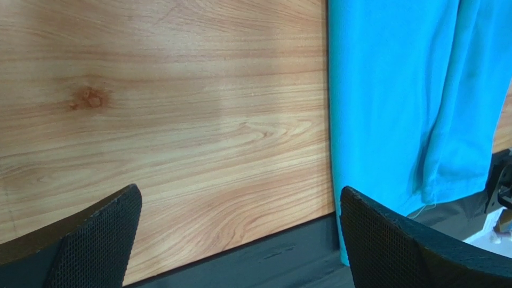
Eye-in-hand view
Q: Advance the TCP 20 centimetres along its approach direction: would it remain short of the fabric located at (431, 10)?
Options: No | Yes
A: No
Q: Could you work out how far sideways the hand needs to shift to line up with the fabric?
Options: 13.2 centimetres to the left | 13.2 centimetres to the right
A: 13.2 centimetres to the right
